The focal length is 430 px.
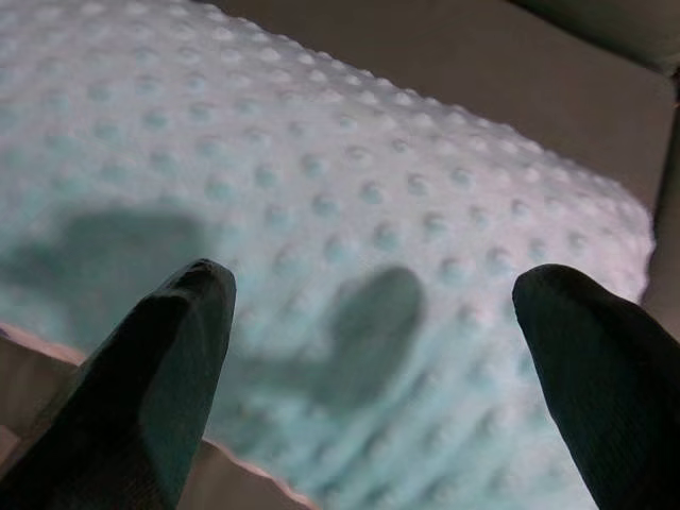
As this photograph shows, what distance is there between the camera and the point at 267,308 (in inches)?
5.30

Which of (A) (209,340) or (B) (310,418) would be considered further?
(B) (310,418)

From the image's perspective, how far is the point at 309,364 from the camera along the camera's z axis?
0.435 feet

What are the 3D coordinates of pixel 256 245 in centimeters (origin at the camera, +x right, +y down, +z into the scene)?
(-2.5, -0.1, 13.1)

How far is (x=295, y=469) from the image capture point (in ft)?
0.46

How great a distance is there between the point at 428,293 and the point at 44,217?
118 millimetres

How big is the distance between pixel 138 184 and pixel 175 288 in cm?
6.4

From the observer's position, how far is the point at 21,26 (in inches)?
6.48

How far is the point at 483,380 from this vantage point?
0.414ft

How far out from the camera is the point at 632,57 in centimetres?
38.9

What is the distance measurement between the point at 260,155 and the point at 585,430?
0.12 m

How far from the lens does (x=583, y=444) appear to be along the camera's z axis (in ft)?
0.25

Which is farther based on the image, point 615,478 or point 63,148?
point 63,148

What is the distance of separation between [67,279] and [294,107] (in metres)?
0.09

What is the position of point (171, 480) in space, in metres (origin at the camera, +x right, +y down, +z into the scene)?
(-0.027, 0.036, 0.067)

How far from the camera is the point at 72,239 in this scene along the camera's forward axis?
12.9cm

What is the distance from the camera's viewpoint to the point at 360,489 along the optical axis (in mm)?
134

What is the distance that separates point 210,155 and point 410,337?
3.30 inches

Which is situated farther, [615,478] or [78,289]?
[78,289]

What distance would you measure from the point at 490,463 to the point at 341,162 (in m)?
0.10

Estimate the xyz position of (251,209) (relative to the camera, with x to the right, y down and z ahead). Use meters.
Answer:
(-0.027, -0.012, 0.132)
